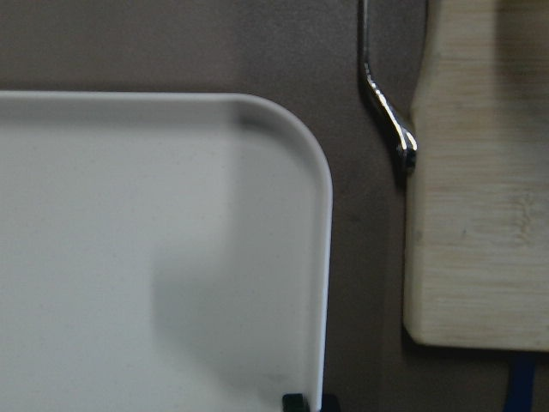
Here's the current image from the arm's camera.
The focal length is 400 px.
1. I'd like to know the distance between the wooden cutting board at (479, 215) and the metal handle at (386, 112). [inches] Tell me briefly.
The distance from the wooden cutting board at (479, 215) to the metal handle at (386, 112) is 1.9in.
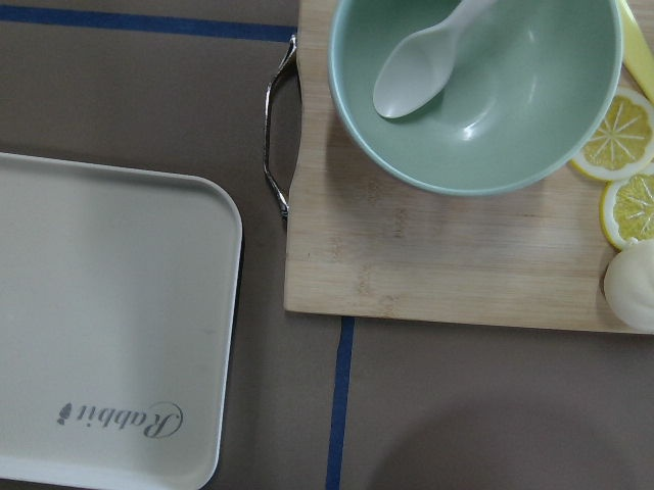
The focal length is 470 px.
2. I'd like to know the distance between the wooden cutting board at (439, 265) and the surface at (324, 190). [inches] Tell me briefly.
The distance from the wooden cutting board at (439, 265) to the surface at (324, 190) is 3.5in.
